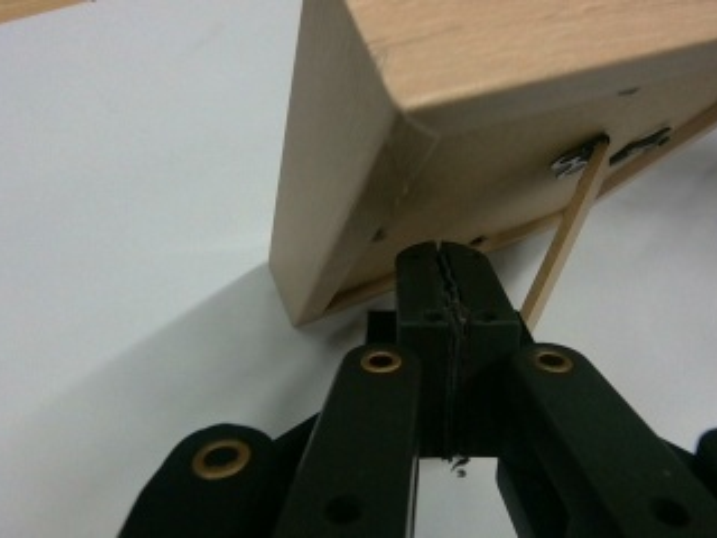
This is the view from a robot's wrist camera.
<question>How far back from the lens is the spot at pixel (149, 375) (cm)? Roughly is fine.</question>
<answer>~15 centimetres.</answer>
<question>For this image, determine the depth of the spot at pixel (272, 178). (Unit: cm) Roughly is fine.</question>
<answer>~20 centimetres.</answer>
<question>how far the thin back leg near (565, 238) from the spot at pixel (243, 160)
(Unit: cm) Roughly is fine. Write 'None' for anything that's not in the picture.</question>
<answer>~14 centimetres.</answer>
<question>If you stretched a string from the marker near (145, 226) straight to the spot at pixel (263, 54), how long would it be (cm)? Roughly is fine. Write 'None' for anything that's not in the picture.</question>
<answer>None</answer>
